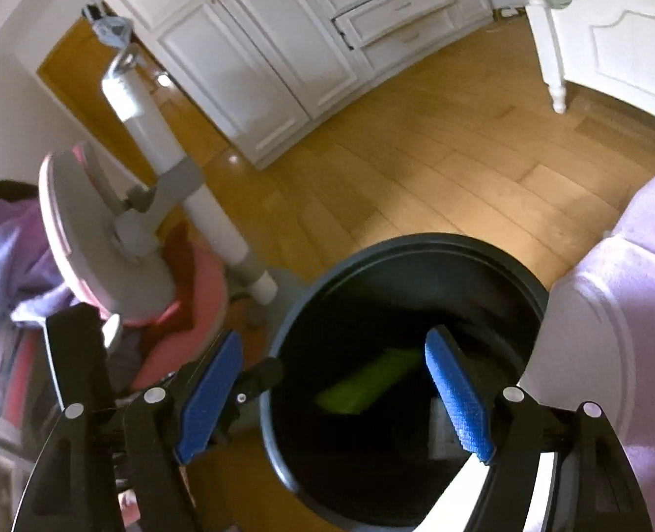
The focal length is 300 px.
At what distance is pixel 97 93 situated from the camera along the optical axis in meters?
1.724

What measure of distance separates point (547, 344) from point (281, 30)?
176.5 cm

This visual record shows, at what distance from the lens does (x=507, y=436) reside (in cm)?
5.6

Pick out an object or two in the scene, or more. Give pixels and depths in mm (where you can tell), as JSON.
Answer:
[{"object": "green wrapper", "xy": [368, 380]}, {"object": "bin", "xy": [407, 245], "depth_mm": 297}]

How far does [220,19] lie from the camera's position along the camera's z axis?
3.643 ft

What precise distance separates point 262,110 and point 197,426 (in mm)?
1737

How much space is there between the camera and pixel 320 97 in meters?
1.573

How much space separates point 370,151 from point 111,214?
106.2 cm

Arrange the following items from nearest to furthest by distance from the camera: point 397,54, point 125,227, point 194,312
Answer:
point 125,227
point 194,312
point 397,54

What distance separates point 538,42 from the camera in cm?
61.9

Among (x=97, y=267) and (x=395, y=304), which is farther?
(x=97, y=267)

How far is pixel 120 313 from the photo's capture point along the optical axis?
0.437 m

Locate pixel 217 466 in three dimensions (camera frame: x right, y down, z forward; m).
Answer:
(-0.339, 0.621, 0.746)

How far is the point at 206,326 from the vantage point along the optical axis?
0.559 metres

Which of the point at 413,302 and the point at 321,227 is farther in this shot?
the point at 321,227

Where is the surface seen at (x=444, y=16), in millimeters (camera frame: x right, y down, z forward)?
(797, -1687, 1427)

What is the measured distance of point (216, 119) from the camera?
4.763 feet

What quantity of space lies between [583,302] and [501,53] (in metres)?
1.885
